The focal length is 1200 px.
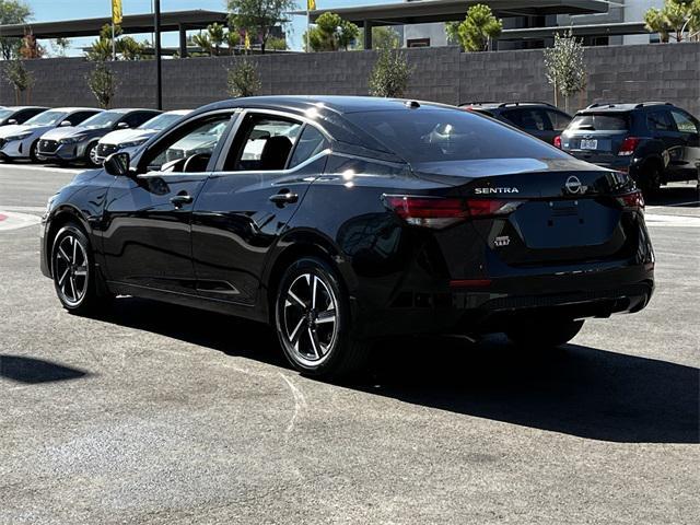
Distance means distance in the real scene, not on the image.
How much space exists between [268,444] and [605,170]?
2618 millimetres

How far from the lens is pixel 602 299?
6688 millimetres

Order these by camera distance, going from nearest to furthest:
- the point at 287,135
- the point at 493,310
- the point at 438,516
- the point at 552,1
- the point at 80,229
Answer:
the point at 438,516 < the point at 493,310 < the point at 287,135 < the point at 80,229 < the point at 552,1

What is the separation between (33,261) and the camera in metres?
12.1

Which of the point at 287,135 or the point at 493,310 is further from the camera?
the point at 287,135

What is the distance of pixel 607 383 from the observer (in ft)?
22.7

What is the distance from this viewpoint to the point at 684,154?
70.5 feet

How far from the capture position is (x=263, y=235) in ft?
23.5

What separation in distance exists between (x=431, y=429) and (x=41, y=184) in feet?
65.9

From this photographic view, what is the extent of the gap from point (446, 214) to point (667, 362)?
209 cm

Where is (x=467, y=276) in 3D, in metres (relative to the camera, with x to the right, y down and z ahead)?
(0.62, 0.07, 6.29)

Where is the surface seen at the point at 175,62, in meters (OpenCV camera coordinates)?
(-7.68, -8.79, 52.69)

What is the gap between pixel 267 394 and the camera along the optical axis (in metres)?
6.58

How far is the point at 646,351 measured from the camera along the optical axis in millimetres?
7805

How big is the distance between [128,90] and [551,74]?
23865 millimetres

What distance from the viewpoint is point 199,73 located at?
5194 cm

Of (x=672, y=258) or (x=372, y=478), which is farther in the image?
(x=672, y=258)

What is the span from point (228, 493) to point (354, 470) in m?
0.60

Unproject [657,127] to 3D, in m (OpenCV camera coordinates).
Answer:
(5.42, -2.38, 21.06)

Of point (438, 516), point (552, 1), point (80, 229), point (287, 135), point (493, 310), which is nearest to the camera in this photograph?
point (438, 516)

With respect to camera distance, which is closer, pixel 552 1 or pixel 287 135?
pixel 287 135

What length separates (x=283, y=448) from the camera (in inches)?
216

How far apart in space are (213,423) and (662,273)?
672 centimetres
